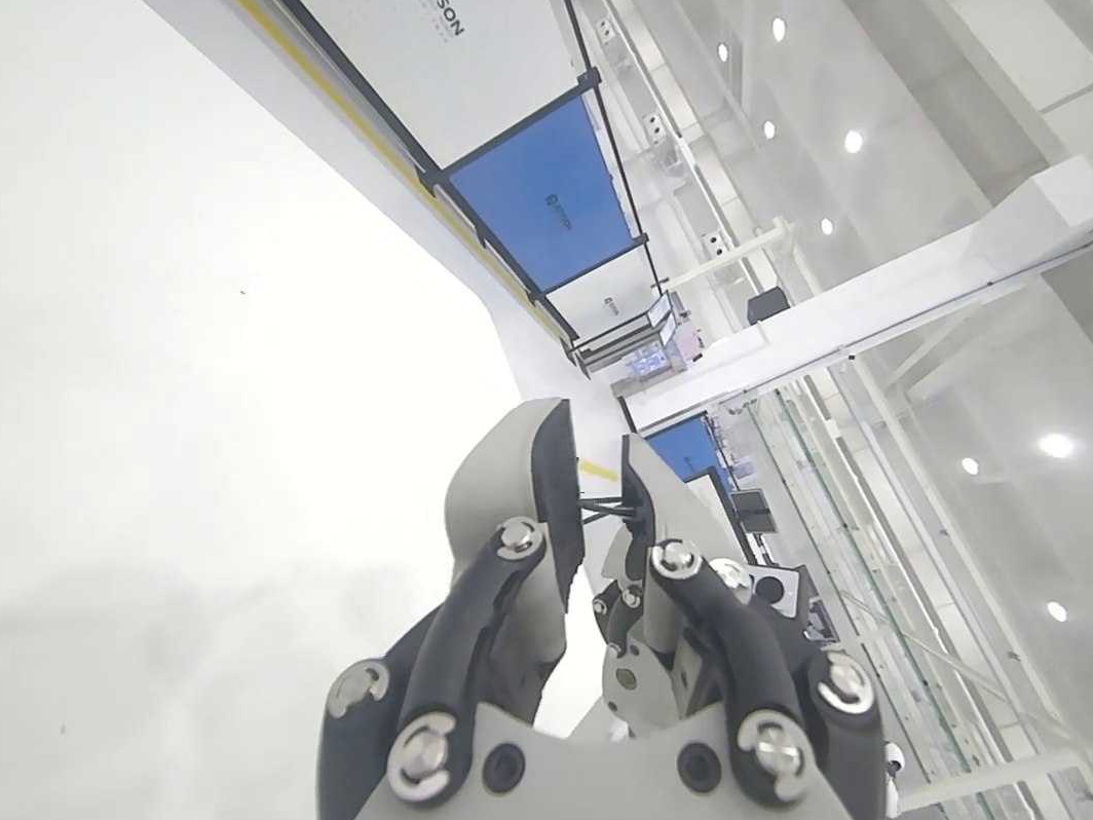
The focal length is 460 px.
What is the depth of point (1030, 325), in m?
3.377
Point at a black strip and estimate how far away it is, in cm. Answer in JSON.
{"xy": [589, 78], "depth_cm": 211.7}
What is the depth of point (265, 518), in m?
0.242
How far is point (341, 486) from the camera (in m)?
0.300
